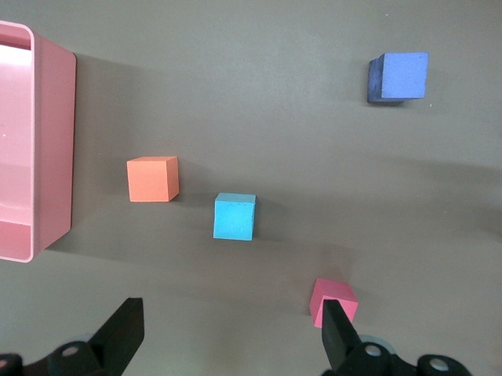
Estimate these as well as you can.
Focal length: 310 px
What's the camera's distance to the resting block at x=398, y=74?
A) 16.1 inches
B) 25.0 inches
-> A)
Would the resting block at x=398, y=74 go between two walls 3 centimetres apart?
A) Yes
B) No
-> B)
